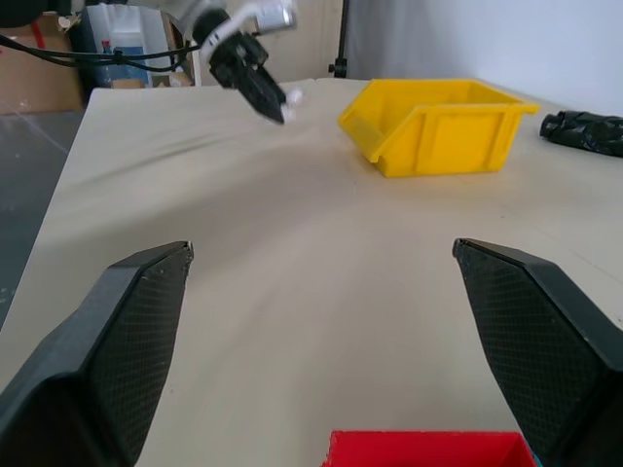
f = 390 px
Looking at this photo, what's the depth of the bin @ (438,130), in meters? 0.377
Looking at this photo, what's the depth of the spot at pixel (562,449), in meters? 0.062
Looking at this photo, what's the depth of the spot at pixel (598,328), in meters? 0.061
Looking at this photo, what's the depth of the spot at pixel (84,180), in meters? 0.384
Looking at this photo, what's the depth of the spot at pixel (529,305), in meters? 0.070
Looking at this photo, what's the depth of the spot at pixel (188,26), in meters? 0.387
